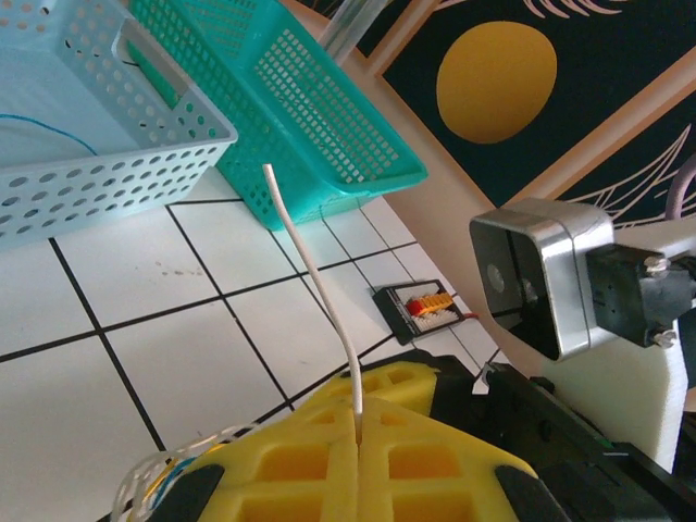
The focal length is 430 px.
How far apart are the spot at pixel 622,238 and the spot at pixel 458,383 in real space, point to point? (in centimetres) Format: JSON -> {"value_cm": 7.6}
What's the distance to the spot at pixel 417,435 from the camera position? (in centimetres) Format: JSON -> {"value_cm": 7.3}
Guess how far the spot at pixel 622,238 is from the lens. (in centimetres) Format: JSON -> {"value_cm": 11.3}
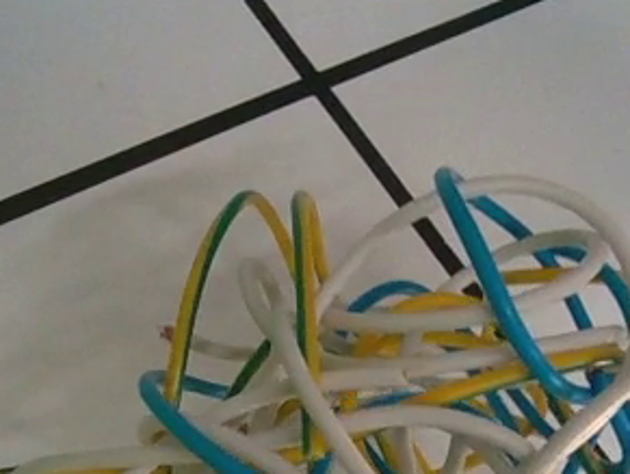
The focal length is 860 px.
How far apart are the spot at pixel 379,319 and the spot at pixel 379,7 in real space, point to point? (in centimetres) Format: JSON -> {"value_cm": 9.2}
What's the distance to the spot at pixel 557,148 from the camera position? (in centimetres) Format: JSON -> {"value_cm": 17.6}
Guess how far the spot at pixel 256,141 is from the lens. (in centimetres) Format: JSON -> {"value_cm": 15.6}
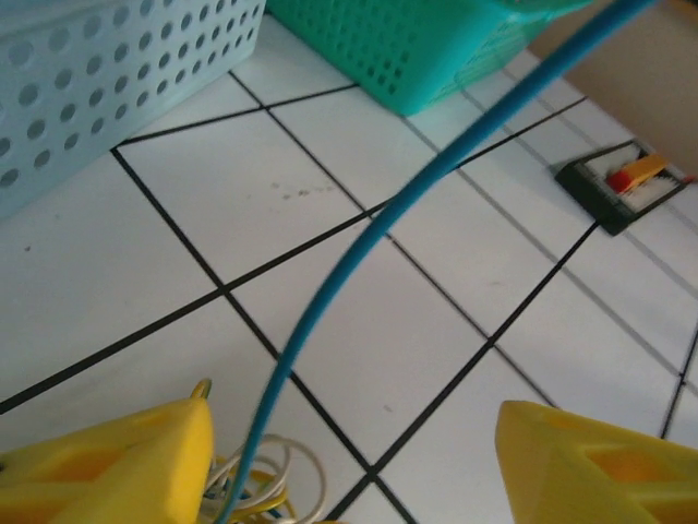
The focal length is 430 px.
How far apart are the spot at pixel 573,320 and the spot at pixel 686,158 in real space, point to point? (in centimetres) Format: JSON -> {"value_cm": 39.1}
What's the distance to the spot at pixel 555,123 from the camera position? (in centimetres) Format: JSON -> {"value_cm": 42.2}
Guess how far the spot at pixel 184,16 is from the lens. (in centimetres) Format: JSON -> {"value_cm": 20.4}
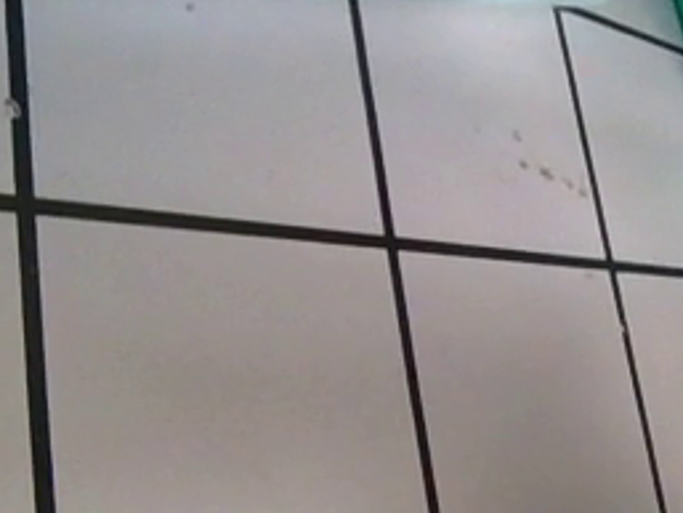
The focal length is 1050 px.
How far apart are the spot at pixel 673,426 and the spot at pixel 248,208 in real space, point to point? (in centimetres) Format: JSON -> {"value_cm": 17.2}
What's the distance to the spot at pixel 248,208 from the camera position? (in centimetres) Format: JSON -> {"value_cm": 25.8}
Guess how far the spot at pixel 187,264 is from the lens. (in centimetres) Format: JSON -> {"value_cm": 24.2}
